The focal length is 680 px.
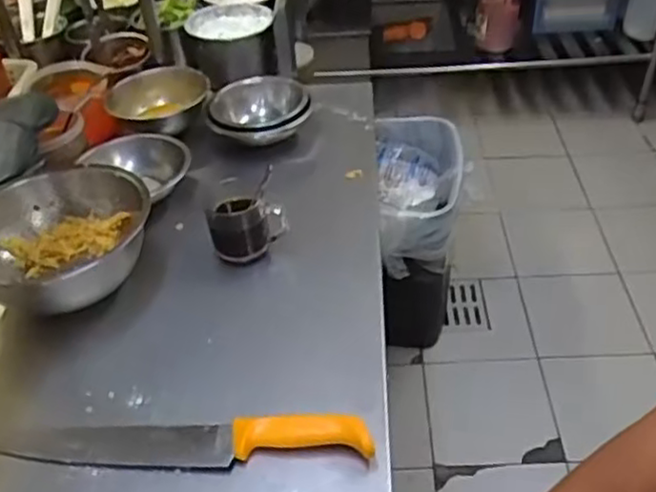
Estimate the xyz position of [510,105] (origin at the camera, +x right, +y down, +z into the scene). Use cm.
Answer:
(75.0, -57.7, 275.0)

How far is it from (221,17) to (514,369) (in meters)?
1.16

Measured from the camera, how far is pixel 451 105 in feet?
8.89

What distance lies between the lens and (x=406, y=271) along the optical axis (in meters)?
1.67

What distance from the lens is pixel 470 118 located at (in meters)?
2.69

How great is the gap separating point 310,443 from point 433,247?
3.326ft

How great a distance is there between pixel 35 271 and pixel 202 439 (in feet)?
1.14

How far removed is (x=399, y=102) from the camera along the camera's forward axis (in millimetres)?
2684

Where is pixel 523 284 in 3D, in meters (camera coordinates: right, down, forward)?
(0.610, 0.120, 2.102)

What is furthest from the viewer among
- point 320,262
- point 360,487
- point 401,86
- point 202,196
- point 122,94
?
point 401,86

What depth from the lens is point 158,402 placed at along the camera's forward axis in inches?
29.81

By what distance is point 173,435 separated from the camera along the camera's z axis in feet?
2.28

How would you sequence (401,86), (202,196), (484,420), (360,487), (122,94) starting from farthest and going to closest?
(401,86), (484,420), (122,94), (202,196), (360,487)

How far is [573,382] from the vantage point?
1.85 metres

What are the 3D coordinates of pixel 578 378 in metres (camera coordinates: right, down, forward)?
(0.683, 0.360, 1.846)

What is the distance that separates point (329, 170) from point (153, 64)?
385 mm

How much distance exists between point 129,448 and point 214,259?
317mm

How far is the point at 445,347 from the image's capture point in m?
1.90

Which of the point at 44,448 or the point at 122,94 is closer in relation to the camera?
the point at 44,448

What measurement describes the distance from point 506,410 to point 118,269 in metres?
1.22

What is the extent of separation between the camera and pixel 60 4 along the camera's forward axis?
4.635 ft

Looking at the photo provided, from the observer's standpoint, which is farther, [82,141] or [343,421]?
[82,141]

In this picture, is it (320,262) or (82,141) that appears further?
(82,141)
